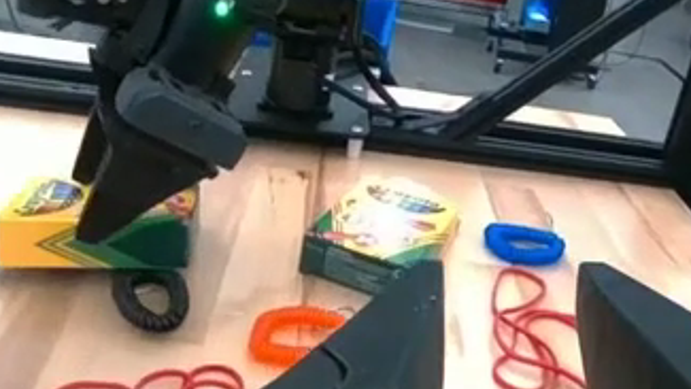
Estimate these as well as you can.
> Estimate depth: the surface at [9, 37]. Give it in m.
Somewhere near 0.713 m.
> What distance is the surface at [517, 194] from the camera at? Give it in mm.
About 564 mm from the camera.
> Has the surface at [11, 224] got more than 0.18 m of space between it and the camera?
yes
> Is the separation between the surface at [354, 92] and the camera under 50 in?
yes
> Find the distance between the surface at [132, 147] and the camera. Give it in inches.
About 13.3 in.
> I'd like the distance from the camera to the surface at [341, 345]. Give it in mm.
Around 78 mm.
